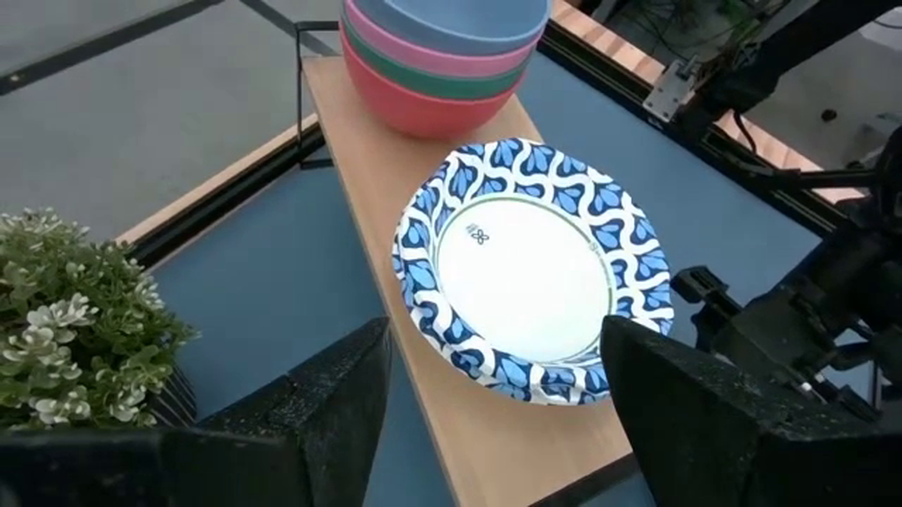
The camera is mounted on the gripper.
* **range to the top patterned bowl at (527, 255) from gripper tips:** 21.8 cm
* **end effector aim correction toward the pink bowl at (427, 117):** Left: 3.1 cm, up: 3.8 cm
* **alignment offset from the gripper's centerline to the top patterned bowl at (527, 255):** Right: 4.0 cm, down: 5.3 cm
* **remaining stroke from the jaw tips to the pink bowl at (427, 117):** 24.8 cm
